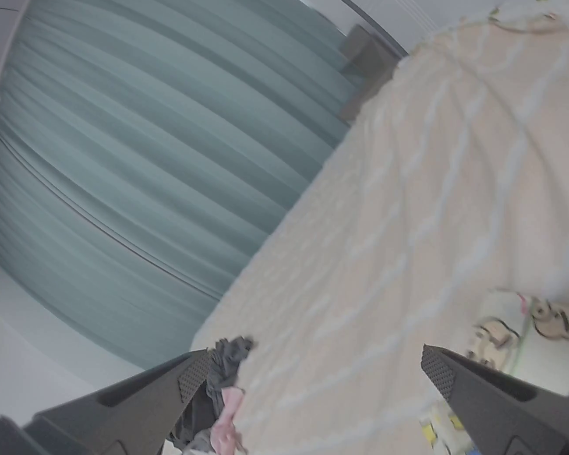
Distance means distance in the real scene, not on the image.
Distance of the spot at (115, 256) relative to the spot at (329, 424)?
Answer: 1749 millimeters
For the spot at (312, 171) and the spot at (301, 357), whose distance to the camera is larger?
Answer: The spot at (312, 171)
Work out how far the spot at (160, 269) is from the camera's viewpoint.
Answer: 1462 millimeters
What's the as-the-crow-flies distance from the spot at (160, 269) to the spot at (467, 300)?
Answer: 1672 millimeters
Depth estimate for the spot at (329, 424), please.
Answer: 213 millimeters
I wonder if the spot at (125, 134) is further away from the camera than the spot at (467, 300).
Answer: Yes
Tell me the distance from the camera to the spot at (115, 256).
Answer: 1421 millimeters
